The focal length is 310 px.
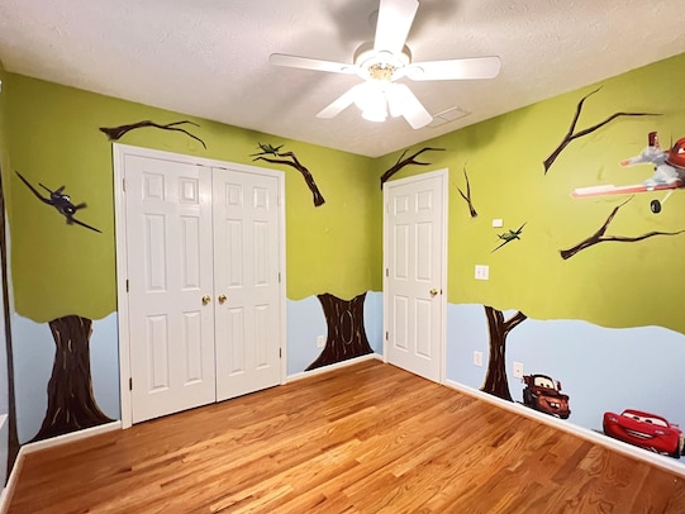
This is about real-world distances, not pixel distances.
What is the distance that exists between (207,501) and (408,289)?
2407 mm

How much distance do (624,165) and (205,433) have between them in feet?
10.9

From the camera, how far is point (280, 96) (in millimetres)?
2259

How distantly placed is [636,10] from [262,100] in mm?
2121

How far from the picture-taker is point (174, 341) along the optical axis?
2509mm

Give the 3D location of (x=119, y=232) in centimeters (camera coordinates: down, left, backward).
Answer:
(-17, 159, -232)

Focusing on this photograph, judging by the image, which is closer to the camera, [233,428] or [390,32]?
[390,32]

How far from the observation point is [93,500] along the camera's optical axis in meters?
1.63

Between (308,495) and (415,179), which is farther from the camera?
(415,179)

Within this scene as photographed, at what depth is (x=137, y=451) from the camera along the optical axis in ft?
6.71

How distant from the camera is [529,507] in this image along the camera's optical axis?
151 cm

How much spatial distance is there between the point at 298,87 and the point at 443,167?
60.8 inches

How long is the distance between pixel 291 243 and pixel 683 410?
3005 millimetres

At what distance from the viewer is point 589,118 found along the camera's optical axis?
2.08 metres

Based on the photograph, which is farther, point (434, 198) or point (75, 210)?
point (434, 198)

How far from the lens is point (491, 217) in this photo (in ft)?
8.63

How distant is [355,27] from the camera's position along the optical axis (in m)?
1.56

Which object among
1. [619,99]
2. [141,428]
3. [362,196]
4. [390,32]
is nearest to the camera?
[390,32]

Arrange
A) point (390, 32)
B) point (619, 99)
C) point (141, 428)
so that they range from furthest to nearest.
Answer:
point (141, 428) > point (619, 99) > point (390, 32)

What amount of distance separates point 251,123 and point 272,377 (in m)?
2.30

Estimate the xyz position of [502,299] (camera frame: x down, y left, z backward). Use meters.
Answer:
(0.36, -1.33, -2.56)

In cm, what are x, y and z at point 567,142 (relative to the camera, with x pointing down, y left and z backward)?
(-80, -159, -218)

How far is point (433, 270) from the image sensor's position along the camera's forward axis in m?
3.06
